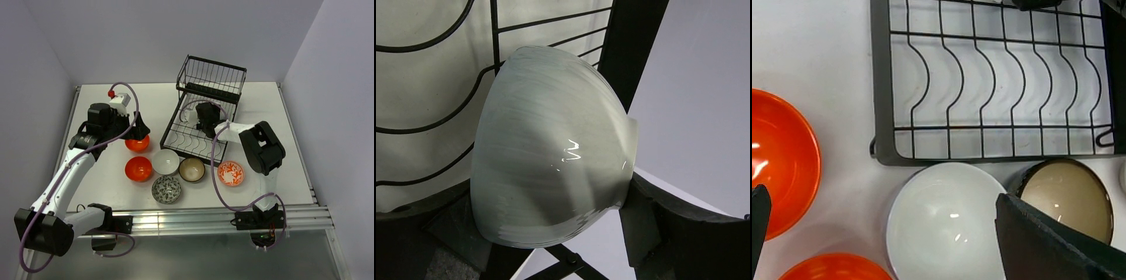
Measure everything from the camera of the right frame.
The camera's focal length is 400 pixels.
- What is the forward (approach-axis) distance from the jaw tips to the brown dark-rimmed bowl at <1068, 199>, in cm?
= 14.1
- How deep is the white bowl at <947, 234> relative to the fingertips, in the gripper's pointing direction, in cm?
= 10.3
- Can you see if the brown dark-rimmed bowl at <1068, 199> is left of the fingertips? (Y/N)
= N.
